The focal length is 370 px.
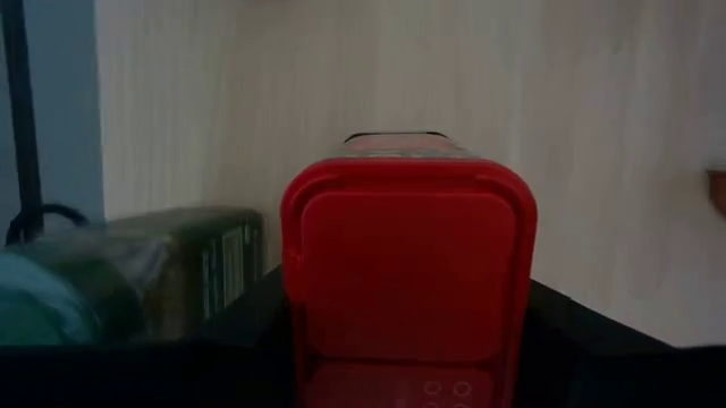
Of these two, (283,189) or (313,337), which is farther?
(283,189)

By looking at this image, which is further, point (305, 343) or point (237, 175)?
point (237, 175)

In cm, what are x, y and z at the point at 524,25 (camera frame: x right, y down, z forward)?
(6.1, -7.0, 14.0)

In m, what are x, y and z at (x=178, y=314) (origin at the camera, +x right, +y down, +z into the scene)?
(-0.048, 0.027, 0.093)

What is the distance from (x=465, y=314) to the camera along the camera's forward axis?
69 millimetres

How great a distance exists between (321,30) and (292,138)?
0.144ft

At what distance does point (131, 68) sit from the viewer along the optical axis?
0.150 meters

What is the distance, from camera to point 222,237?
0.396ft

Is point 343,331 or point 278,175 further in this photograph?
point 278,175

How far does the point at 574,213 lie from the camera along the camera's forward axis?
181mm

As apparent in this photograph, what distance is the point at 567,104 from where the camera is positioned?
0.161 m

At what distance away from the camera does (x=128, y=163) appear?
6.19 inches

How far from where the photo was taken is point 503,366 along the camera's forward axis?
72 mm

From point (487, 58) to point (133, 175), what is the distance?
6.10 inches

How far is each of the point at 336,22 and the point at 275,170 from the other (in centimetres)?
6.3

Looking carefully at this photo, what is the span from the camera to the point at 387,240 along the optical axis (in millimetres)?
66

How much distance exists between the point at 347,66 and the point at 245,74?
0.041 m

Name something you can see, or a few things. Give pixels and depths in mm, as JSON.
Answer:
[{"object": "red-capped tin", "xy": [408, 272], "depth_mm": 67}, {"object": "dark-labelled jar", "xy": [170, 272], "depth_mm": 93}]
